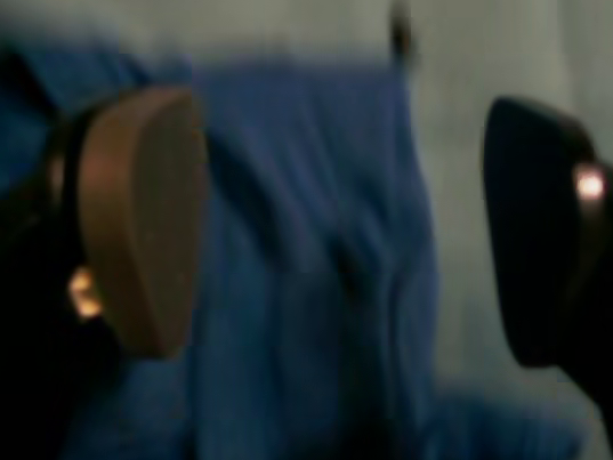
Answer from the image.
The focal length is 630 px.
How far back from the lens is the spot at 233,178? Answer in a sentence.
From the lens, the spot at 233,178 is about 18.7cm away.
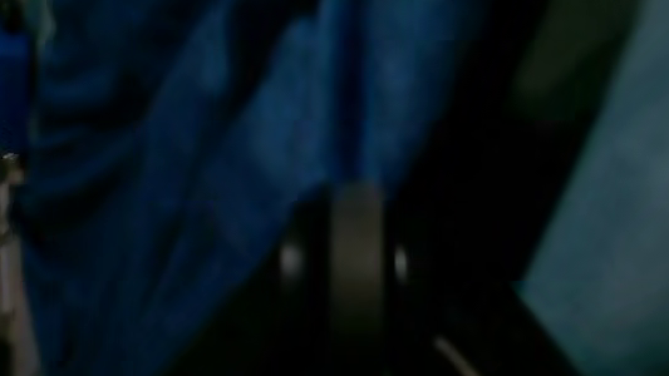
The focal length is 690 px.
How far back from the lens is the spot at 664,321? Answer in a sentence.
From the lens, the spot at 664,321 is about 8.9cm away.
